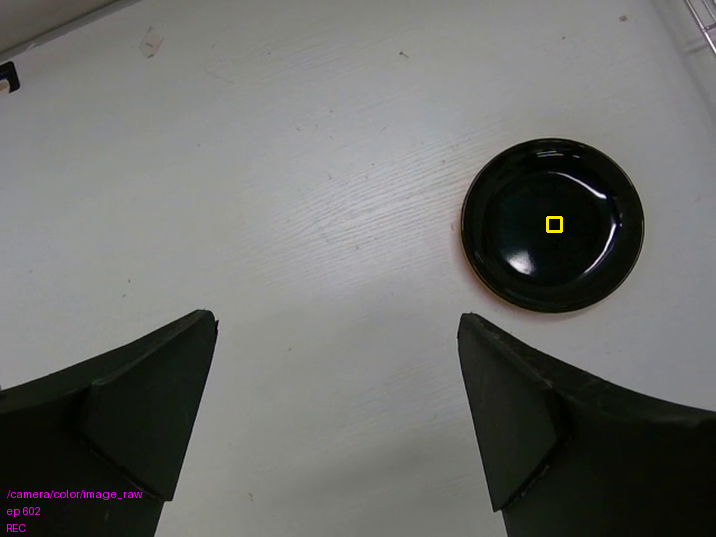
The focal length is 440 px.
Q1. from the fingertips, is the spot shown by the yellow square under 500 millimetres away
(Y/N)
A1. Y.

